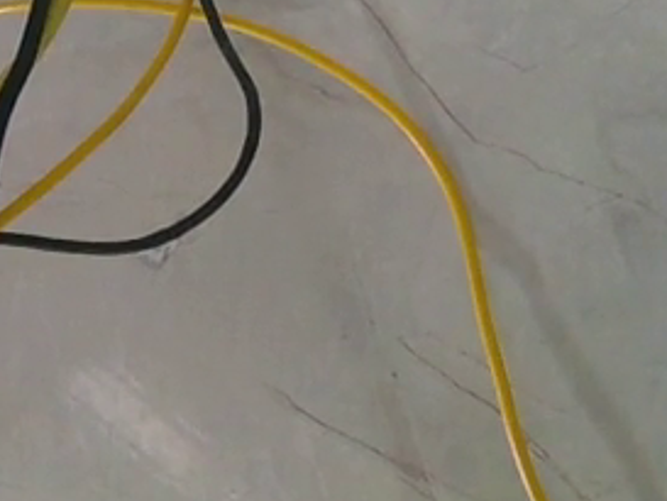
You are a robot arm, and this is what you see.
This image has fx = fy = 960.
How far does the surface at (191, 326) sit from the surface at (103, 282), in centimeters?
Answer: I'd say 1.9 cm.
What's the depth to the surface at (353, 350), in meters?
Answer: 0.151 m.
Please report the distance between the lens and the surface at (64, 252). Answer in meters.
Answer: It's about 0.169 m away.
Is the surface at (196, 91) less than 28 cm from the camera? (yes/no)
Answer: yes
